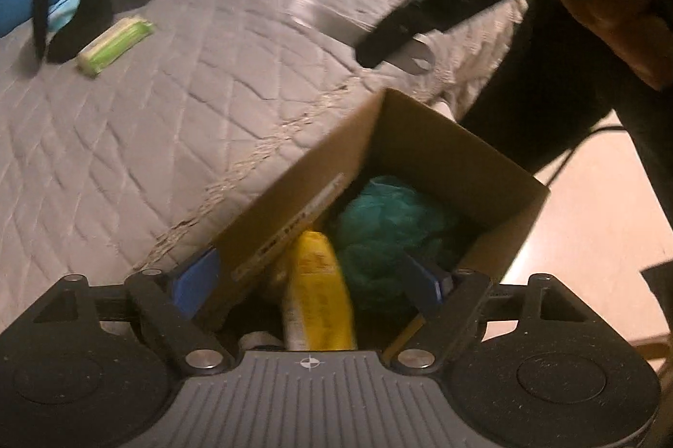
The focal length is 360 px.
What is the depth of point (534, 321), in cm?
6.5
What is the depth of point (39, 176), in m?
0.28
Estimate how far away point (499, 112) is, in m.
0.35
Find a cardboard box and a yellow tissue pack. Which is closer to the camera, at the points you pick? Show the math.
Cardboard box: pixel (413, 133), depth ~ 30.2 cm
Yellow tissue pack: pixel (317, 298), depth ~ 27.2 cm
Compare the depths: 27.2 < 30.2
Closer to the camera: yellow tissue pack
